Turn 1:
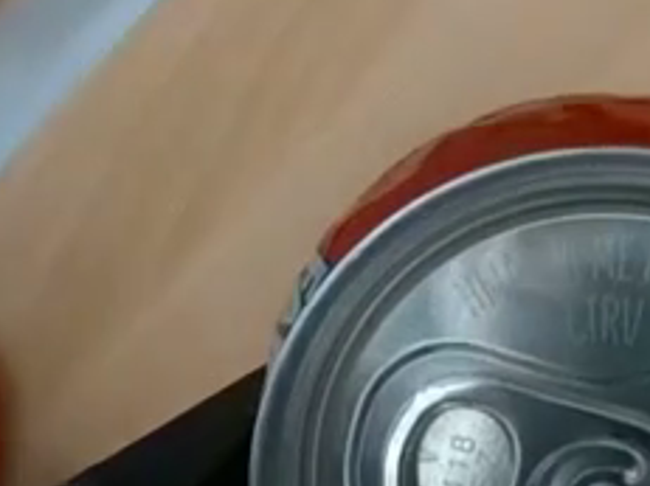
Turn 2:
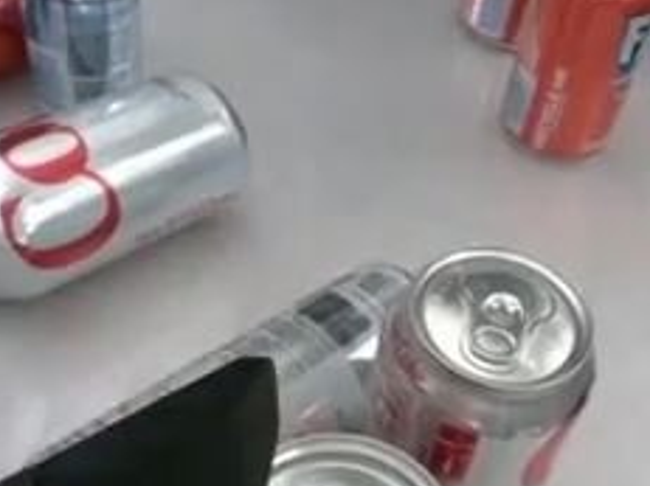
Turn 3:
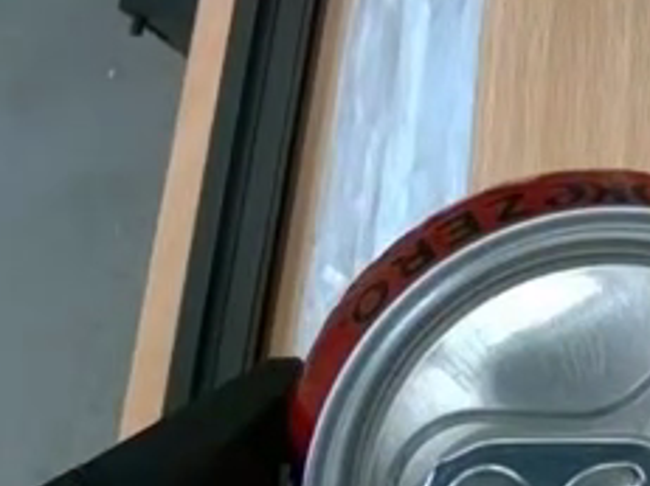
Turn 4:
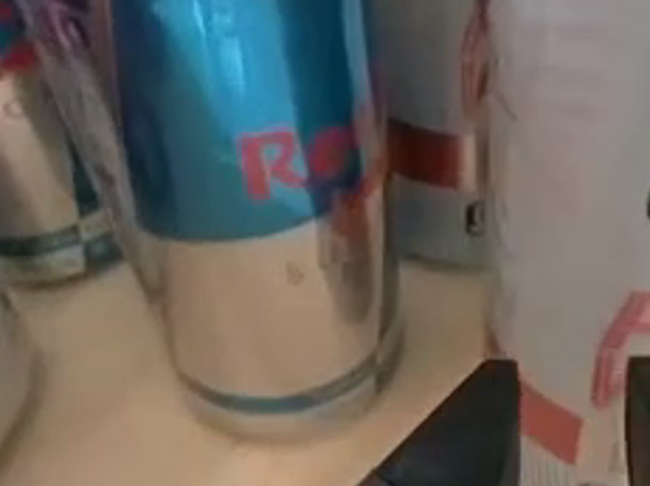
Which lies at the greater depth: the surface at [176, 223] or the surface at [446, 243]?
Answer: The surface at [446, 243], it's more distant.
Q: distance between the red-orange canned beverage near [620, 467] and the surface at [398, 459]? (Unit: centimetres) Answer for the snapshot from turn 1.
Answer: They're about 1.8 cm apart.
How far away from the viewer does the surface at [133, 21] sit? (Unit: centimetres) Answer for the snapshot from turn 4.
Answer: 12.3 cm, roughly.
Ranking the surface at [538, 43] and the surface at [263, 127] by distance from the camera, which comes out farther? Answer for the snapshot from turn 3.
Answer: It would be the surface at [263, 127].
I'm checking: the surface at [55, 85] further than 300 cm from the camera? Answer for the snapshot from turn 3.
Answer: no
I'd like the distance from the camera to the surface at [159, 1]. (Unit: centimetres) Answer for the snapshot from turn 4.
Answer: That's 12.0 cm.
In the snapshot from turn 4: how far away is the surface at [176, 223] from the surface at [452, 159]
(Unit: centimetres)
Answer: Roughly 7.1 cm in a straight line.
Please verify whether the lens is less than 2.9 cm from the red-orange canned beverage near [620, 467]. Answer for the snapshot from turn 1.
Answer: no
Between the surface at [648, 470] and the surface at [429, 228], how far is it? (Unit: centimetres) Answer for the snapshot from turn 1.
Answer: About 2.7 cm, straight-line.
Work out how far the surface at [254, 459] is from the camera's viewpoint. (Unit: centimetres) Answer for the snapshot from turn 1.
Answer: Estimated at 7.9 cm.
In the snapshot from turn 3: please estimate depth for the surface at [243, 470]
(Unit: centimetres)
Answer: About 8.8 cm.
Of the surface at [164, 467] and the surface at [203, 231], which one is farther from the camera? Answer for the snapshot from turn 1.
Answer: Looks like the surface at [203, 231].
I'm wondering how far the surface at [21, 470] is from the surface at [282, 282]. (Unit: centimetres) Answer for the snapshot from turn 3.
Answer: Just about 101.8 cm.
